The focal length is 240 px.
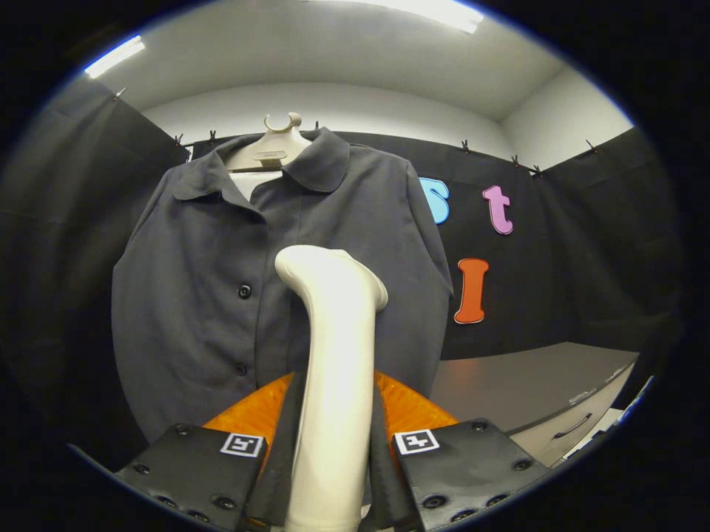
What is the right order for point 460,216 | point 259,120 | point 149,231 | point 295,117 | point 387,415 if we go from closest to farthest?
point 387,415
point 149,231
point 295,117
point 460,216
point 259,120

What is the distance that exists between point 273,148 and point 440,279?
327 mm

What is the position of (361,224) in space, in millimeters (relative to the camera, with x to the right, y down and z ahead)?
(8, -57, 286)

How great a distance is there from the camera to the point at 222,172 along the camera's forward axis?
27.2cm

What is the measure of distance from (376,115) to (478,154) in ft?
3.178

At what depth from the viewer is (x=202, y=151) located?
106.2cm

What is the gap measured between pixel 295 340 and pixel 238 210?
18.9cm

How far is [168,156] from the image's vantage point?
2.912 feet

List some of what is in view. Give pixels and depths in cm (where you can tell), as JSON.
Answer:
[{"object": "shirt", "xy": [200, 296], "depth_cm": 23.9}, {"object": "steamer", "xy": [333, 348]}]

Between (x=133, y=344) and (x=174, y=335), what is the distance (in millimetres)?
70

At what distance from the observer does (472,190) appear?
1.063 metres

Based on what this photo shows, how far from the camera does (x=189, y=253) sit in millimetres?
249

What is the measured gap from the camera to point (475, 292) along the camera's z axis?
98.7cm

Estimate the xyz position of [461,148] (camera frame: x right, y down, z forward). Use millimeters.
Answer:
(625, -765, 1134)

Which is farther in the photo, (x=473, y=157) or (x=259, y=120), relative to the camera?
(x=259, y=120)

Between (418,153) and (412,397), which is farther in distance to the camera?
(418,153)

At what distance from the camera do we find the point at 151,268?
23.1 cm

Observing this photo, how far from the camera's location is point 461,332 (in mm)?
961
